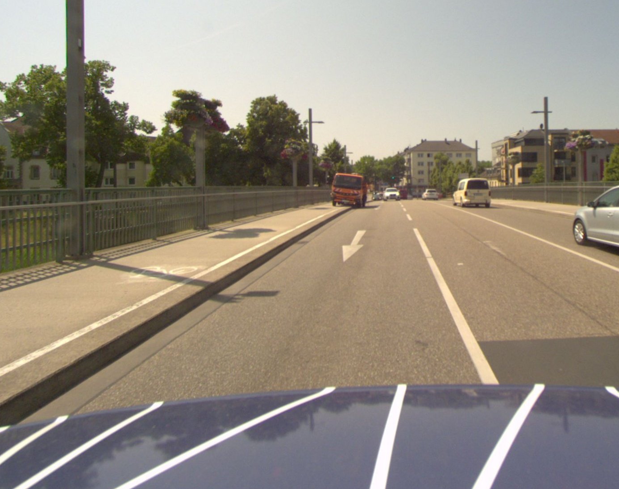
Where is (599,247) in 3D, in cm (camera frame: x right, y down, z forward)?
(584, 15, 726)

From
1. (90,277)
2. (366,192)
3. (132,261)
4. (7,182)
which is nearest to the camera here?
(90,277)

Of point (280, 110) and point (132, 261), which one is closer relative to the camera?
point (132, 261)

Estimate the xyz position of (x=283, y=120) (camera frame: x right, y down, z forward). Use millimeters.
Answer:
(-3637, -18557, 61521)

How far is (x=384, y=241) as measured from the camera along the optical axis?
11.1 meters

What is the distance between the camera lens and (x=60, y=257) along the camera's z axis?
8.49 m

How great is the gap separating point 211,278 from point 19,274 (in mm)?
2862

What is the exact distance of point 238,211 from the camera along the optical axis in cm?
1631

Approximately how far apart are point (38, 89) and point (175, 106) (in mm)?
46574

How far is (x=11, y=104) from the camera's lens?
50293 mm

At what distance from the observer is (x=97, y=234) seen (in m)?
9.27

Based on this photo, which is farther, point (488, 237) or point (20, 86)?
point (20, 86)

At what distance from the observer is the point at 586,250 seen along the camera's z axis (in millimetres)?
8142

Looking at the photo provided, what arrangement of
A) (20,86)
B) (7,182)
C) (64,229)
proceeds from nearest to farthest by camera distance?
(64,229), (20,86), (7,182)

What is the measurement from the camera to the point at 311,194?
2941cm

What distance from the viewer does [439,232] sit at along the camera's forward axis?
39.9ft

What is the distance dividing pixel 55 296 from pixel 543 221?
14.5 meters

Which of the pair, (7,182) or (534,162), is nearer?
(534,162)

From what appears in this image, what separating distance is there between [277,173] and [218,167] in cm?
967

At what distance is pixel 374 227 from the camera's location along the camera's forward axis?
1443cm

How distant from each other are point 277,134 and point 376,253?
5158cm

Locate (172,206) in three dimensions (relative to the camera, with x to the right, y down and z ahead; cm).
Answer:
(-346, -107, 1189)

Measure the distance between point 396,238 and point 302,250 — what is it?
9.28 feet
